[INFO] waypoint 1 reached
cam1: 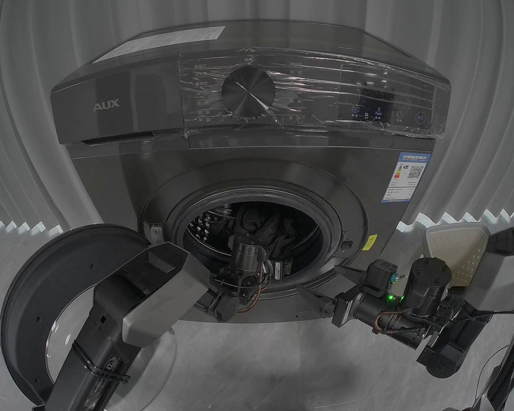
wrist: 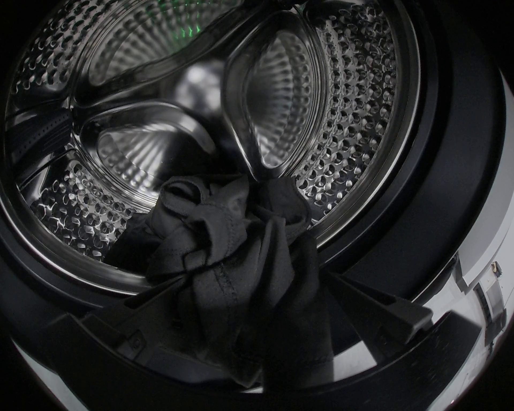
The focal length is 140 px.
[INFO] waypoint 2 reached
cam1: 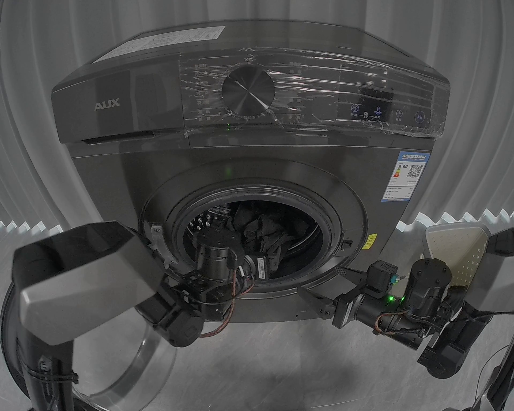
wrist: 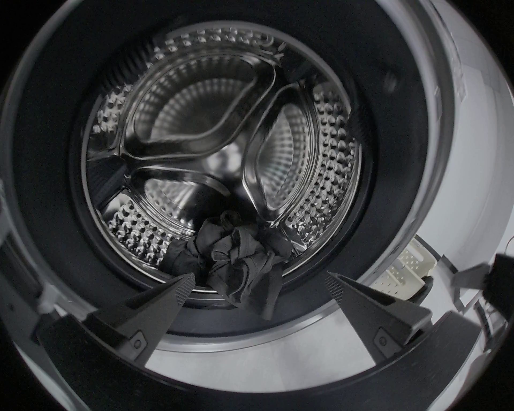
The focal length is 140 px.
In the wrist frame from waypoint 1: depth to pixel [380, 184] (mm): 91
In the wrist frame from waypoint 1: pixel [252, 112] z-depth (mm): 219
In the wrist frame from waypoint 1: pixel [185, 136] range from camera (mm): 204
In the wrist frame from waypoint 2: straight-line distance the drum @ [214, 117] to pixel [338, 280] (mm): 323
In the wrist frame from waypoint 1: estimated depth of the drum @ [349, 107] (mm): 197
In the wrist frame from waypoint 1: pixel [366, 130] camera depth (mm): 180
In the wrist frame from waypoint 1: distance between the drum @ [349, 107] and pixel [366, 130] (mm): 63
